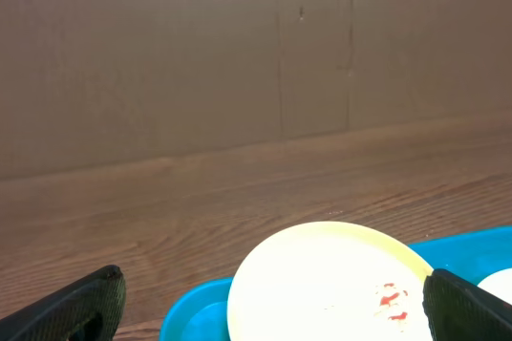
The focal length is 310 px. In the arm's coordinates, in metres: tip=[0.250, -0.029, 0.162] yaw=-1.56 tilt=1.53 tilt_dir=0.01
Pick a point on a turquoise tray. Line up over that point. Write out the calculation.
Turquoise tray: at (477, 253)
Going straight down, the gripper lands: below the picture
Error right in the picture ~ 0.212 m
Error up in the picture ~ 0.182 m
Picture right, in the arm's axes = (cos(yaw), sin(yaw)) = (cos(-1.56), sin(-1.56)) = (0.011, -1.000)
Picture up, in the arm's axes = (-sin(yaw), cos(yaw)) = (1.000, 0.011)
Move = error right * picture right + error up * picture up = 0.212 * (0.011, -1.000) + 0.182 * (1.000, 0.011) = (0.184, -0.210) m
New position = tip + move = (0.250, -0.029) + (0.184, -0.210) = (0.434, -0.239) m
Length of the move = sqrt(0.184**2 + (-0.210)**2) = 0.279 m
Lined up before the move (within 0.02 m)? 0.279 >= 0.02, so no
